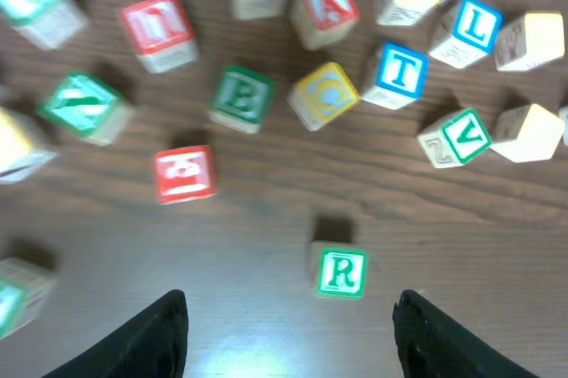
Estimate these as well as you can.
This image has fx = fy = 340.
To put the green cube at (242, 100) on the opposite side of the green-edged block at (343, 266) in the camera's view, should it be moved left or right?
right
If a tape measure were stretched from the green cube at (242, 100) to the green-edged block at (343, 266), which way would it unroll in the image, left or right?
right
